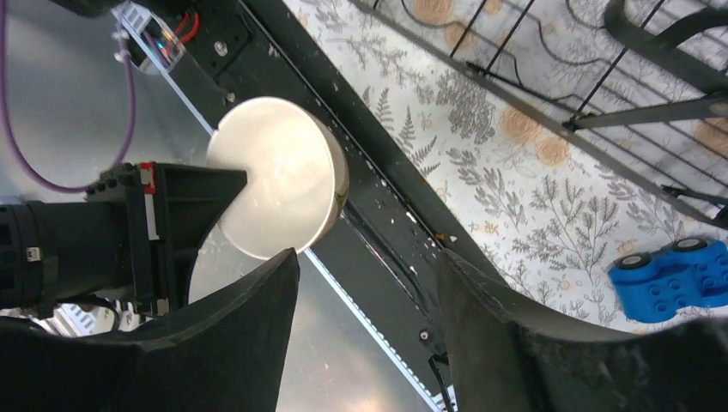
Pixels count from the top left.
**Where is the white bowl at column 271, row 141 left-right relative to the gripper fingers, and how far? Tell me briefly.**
Probably 7.7 cm to the left.

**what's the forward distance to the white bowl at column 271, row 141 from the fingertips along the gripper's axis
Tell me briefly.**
About 15.3 cm.

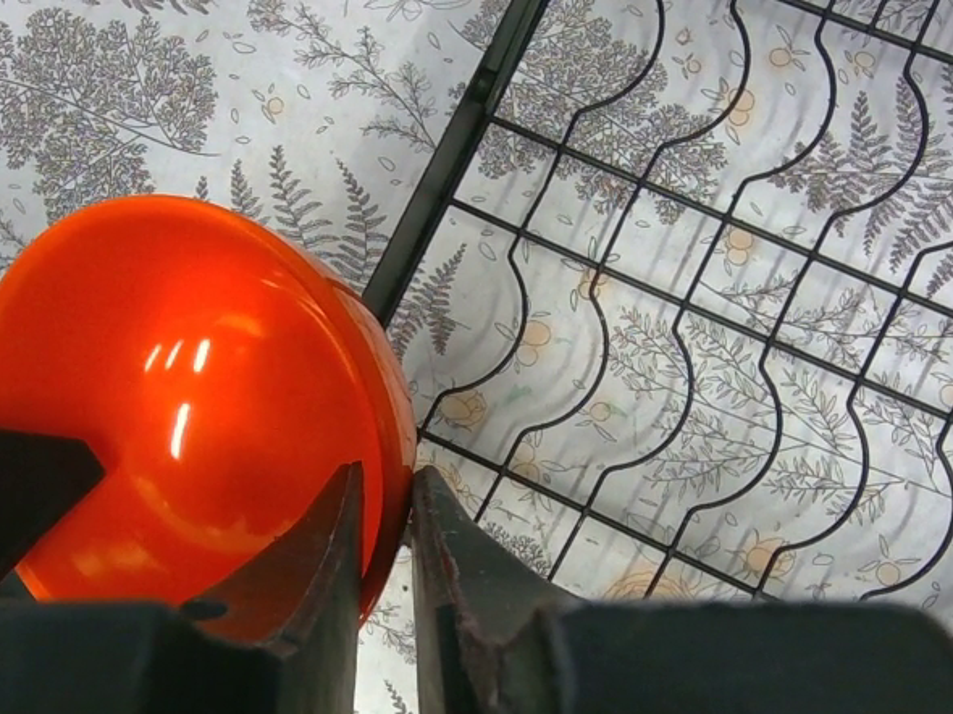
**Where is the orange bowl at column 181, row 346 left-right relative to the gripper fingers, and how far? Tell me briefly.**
Probably 5.5 cm to the left.

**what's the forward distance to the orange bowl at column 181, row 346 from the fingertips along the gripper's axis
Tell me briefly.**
About 4.8 cm.

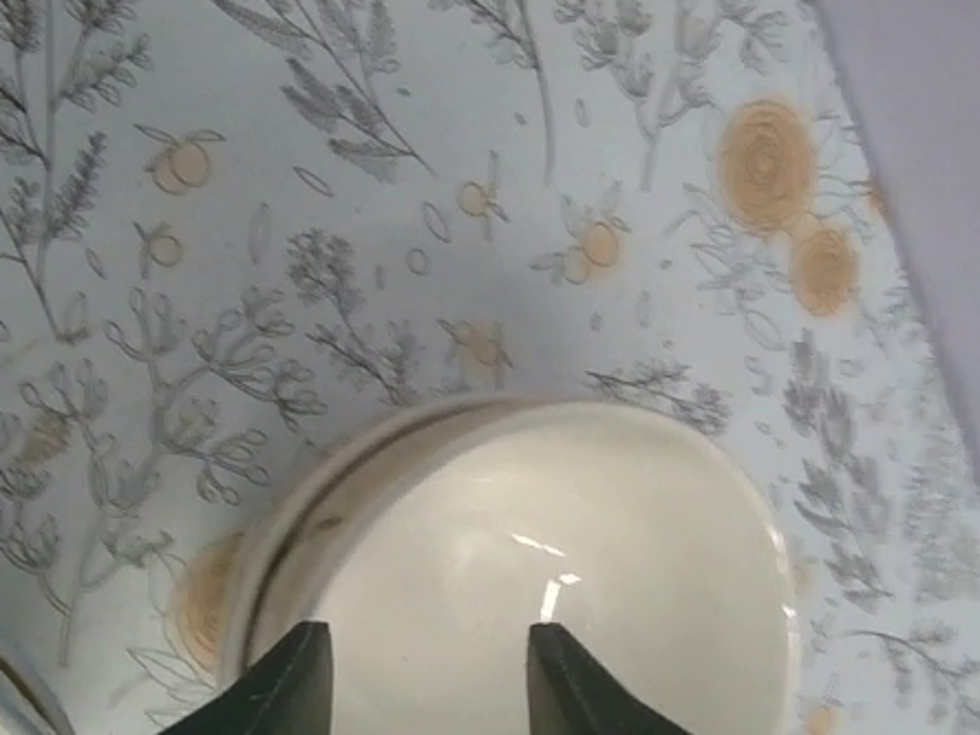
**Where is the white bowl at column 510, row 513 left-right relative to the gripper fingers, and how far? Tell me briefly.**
Probably 1.8 cm to the right.

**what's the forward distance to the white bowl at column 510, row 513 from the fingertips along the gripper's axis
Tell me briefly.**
About 7.2 cm.

